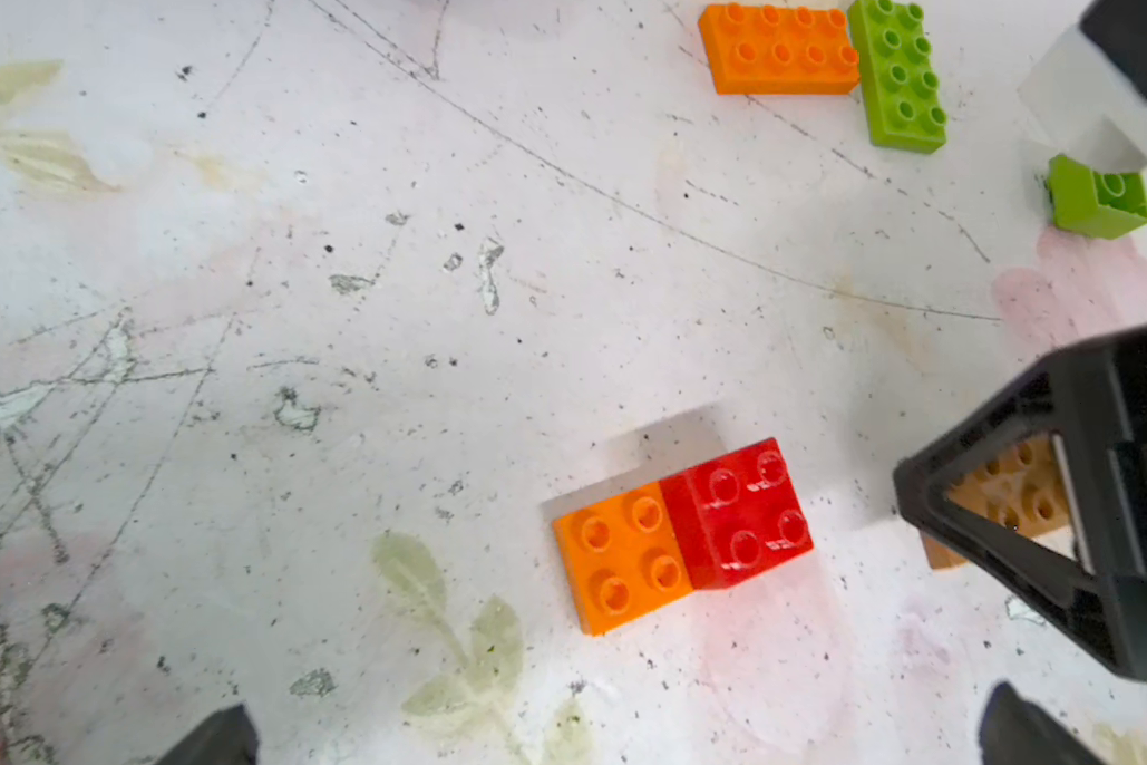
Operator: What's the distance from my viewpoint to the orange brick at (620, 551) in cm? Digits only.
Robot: 21
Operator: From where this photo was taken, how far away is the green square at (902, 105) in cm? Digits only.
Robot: 31
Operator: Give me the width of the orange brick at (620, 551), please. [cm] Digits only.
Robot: 3
